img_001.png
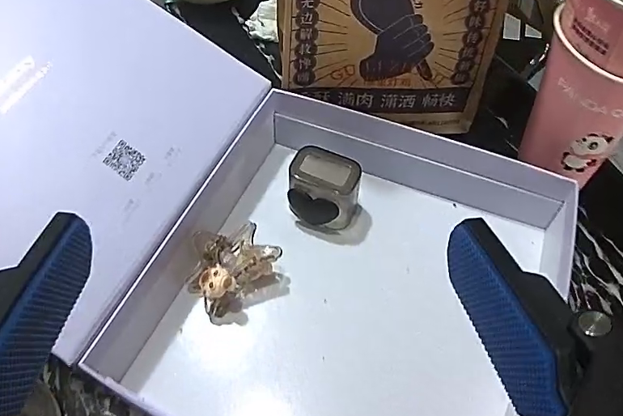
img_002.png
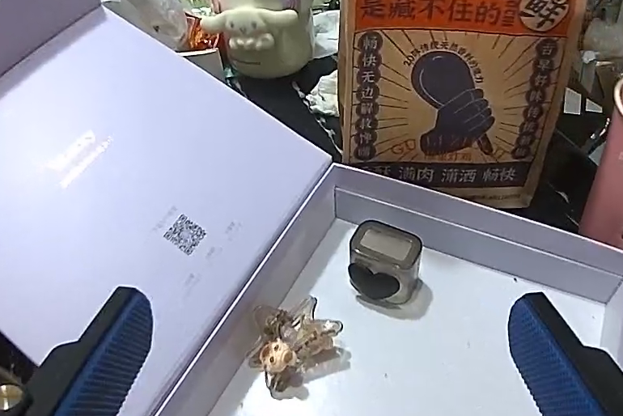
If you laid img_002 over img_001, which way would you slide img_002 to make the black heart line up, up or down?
up
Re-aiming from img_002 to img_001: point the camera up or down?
down
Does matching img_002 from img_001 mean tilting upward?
yes
